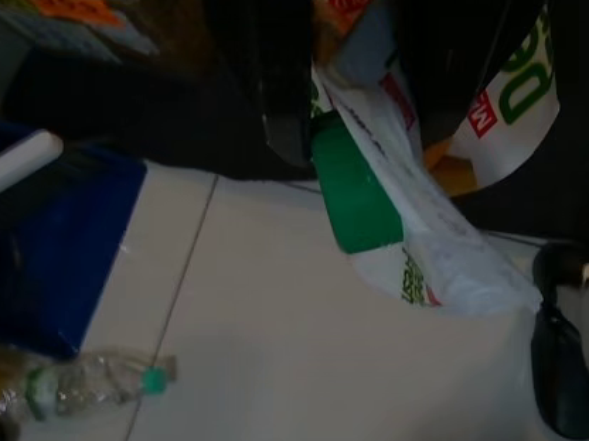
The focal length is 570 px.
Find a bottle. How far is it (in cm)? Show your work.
Pixel: (104, 380)
Edge pixels: (78, 357), (90, 412)
Span in pixels = √((90 - 78)² + (412 - 357)²) = 56 px
Actual span ≈ 6.5 cm
Depth = focal length · actual span / span in pixels = 570 · 6.5 / 56 = 66.2 cm
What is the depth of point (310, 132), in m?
0.090
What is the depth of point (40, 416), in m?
0.626
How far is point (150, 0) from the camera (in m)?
0.583
